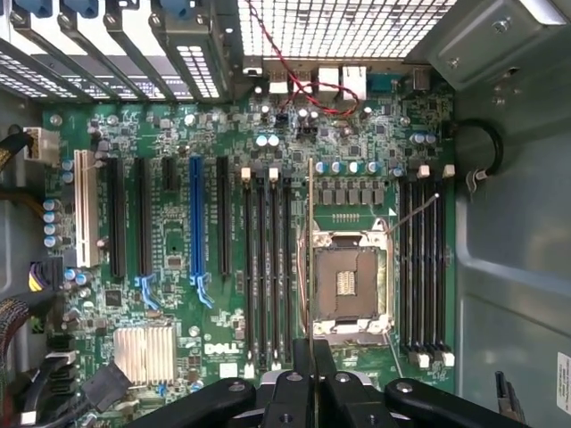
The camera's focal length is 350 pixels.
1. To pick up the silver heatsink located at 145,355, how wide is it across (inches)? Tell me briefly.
Somewhere near 1.8 inches.
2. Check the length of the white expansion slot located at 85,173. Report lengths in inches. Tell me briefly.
Probably 3.4 inches.
